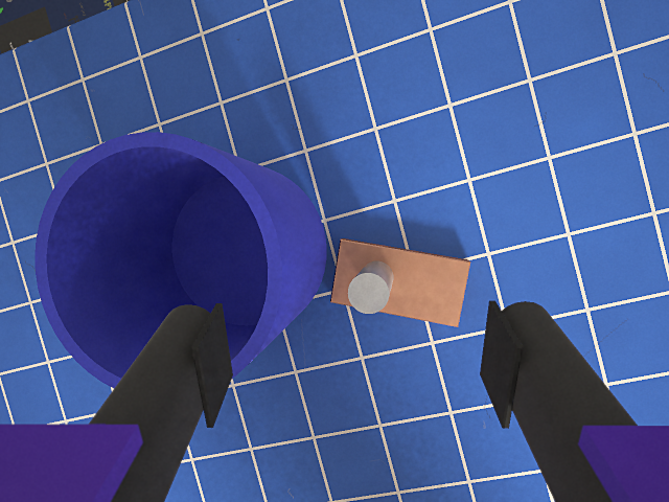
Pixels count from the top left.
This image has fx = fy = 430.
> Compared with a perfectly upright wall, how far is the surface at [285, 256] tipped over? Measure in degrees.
0°.
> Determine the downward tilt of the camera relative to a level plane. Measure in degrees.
79°.
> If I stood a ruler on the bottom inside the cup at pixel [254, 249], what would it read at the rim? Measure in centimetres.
7.9 cm.
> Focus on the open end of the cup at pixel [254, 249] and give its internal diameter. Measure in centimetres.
8.0 cm.
